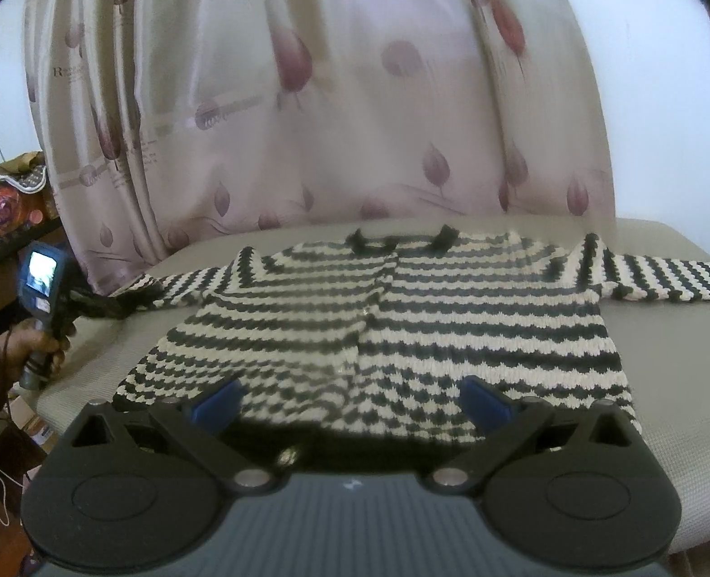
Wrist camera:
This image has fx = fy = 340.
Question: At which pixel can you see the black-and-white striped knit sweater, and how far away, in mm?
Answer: (400, 322), 330 mm

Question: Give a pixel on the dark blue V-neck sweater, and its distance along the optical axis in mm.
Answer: There isn't a dark blue V-neck sweater in this view.

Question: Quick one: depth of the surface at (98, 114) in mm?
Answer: 640 mm

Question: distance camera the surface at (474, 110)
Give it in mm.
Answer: 536 mm

